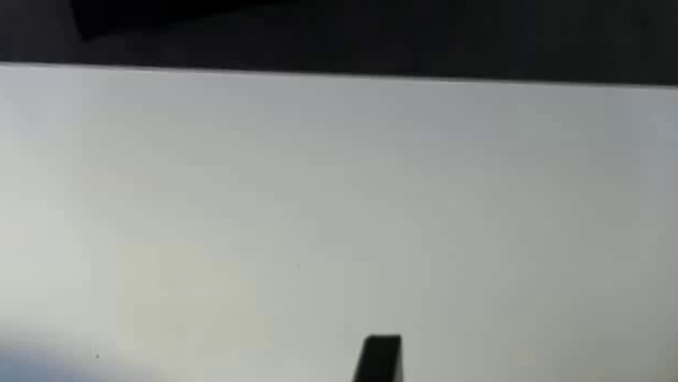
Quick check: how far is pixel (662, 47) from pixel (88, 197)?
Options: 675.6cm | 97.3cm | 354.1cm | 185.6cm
97.3cm
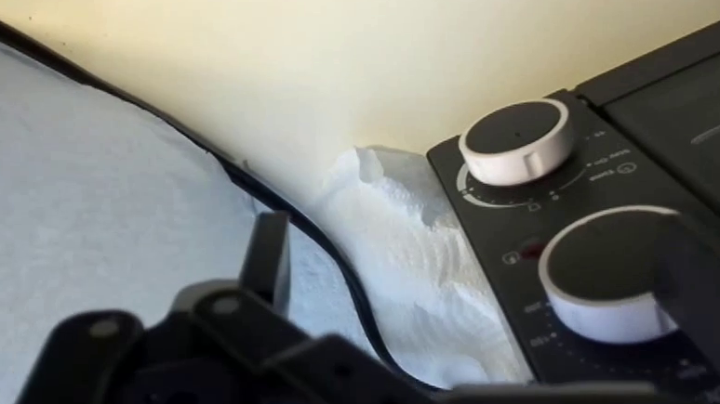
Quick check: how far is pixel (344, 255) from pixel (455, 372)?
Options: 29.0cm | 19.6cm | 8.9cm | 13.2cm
8.9cm
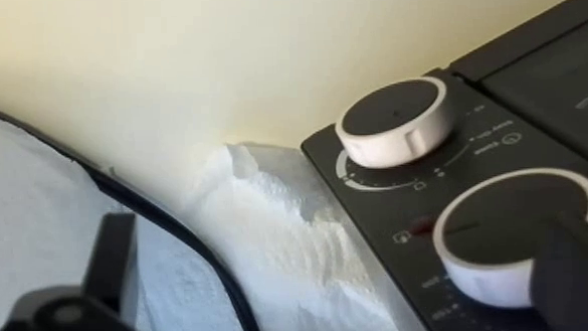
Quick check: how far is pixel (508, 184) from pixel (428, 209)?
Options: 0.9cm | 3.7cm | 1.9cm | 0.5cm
3.7cm
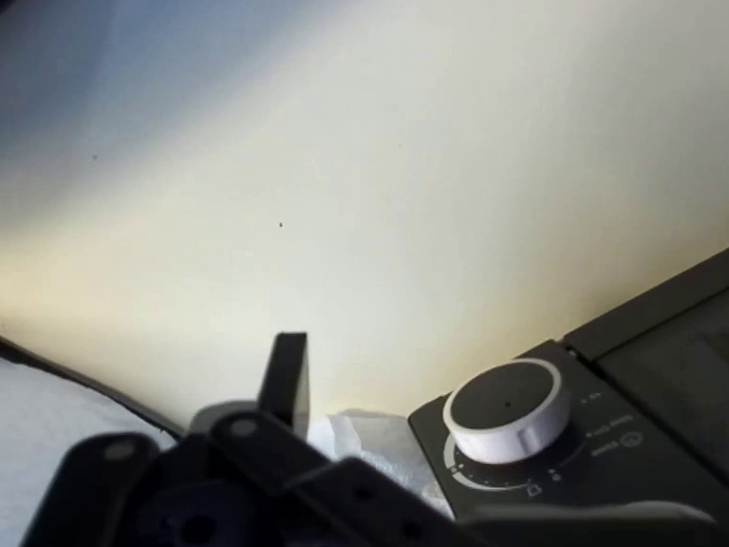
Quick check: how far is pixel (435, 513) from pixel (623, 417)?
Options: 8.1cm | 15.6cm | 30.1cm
15.6cm
